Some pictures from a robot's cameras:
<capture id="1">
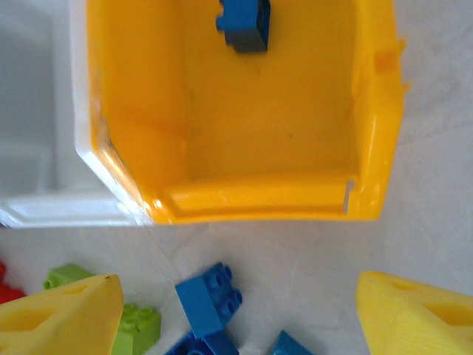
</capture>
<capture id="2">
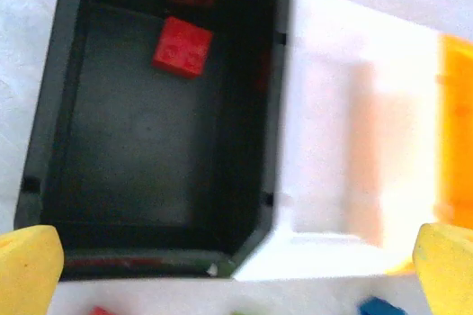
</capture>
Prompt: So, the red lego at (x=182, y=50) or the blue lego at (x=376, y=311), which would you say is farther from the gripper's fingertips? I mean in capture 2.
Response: blue lego

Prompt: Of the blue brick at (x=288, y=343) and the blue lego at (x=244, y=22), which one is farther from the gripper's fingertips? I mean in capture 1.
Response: blue lego

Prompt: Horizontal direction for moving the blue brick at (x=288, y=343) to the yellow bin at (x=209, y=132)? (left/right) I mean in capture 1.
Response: left

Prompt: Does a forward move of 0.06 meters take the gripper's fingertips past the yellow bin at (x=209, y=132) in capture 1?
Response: no

